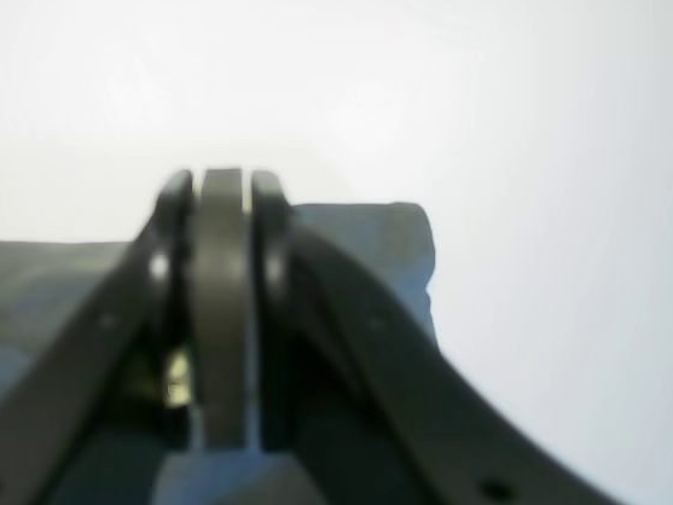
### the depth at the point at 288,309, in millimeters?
91 mm.

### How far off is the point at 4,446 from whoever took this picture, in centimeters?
6.0 cm.

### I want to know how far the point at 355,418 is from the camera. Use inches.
3.0 in.

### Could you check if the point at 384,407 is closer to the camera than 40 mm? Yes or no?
No.

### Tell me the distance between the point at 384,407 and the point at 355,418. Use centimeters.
0.8 cm.

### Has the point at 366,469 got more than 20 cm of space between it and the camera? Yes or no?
No.

